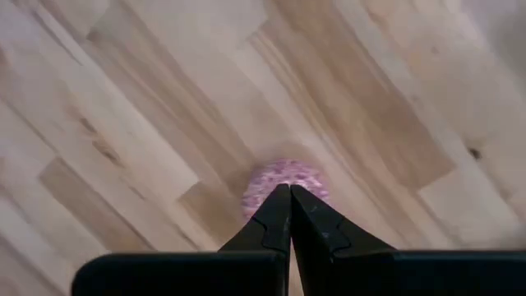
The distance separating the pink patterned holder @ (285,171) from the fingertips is 4.0 in.
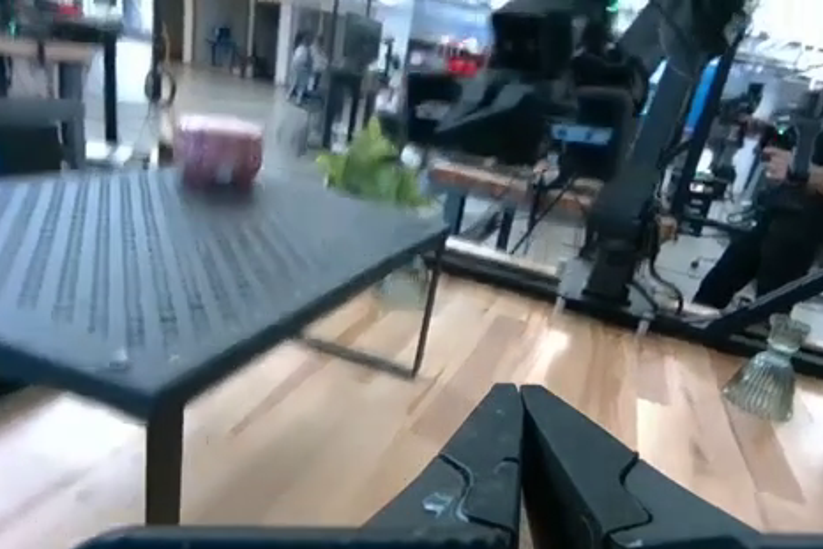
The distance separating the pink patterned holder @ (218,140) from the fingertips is 15.0 in.
